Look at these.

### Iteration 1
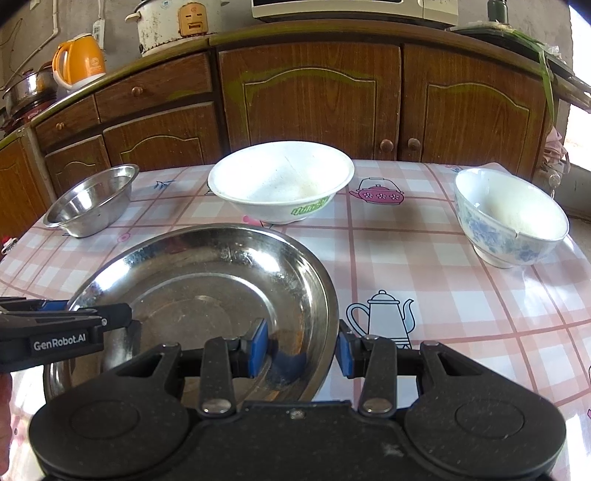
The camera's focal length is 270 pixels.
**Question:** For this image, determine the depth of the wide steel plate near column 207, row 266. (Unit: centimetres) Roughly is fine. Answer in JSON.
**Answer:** {"answer_cm": 20}

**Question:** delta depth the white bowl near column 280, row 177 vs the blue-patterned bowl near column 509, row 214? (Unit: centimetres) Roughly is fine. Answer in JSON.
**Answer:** {"answer_cm": 9}


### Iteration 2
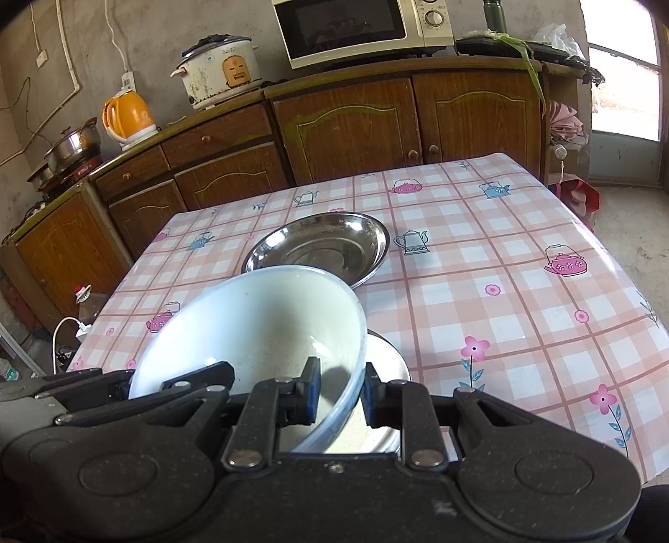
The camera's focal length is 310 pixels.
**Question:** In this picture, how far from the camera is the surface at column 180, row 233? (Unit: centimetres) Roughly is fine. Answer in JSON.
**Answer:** {"answer_cm": 65}

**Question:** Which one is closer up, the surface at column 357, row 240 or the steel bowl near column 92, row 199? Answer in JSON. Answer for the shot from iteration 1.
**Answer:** {"answer": "surface at column 357, row 240"}

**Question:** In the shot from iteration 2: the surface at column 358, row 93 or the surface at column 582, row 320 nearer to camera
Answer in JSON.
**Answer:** {"answer": "surface at column 582, row 320"}

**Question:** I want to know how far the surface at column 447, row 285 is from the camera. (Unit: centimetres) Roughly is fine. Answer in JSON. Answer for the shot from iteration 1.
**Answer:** {"answer_cm": 21}

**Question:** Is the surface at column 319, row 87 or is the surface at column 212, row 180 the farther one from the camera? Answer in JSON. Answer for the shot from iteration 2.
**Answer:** {"answer": "surface at column 212, row 180"}

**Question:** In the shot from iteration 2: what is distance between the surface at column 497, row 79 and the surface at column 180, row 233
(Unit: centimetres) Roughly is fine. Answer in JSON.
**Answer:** {"answer_cm": 86}

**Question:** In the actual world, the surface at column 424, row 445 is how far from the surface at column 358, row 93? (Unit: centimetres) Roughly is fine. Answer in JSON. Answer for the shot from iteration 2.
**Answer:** {"answer_cm": 79}

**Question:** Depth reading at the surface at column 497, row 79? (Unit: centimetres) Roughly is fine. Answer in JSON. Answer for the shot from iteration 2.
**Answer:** {"answer_cm": 56}

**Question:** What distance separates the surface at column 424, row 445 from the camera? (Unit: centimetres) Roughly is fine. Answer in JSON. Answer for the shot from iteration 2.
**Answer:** {"answer_cm": 6}

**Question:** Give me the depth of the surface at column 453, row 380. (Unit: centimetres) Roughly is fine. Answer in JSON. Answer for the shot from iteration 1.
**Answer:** {"answer_cm": 6}

